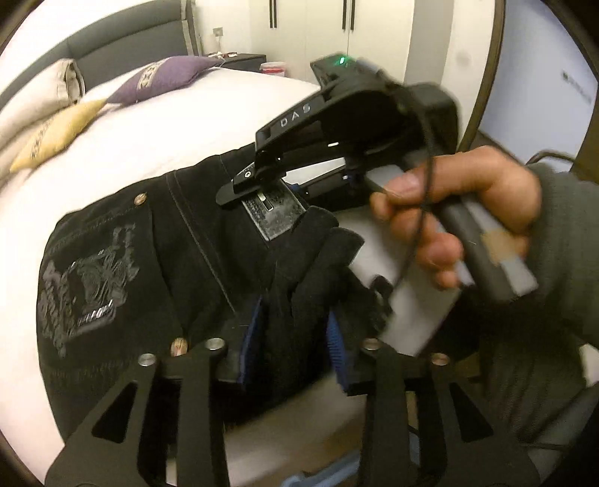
Which is nearer in depth, the purple cushion or the spot at pixel (140, 231)?
spot at pixel (140, 231)
Let me know the depth of the white-sheeted bed @ (124, 149). [metres]
0.307
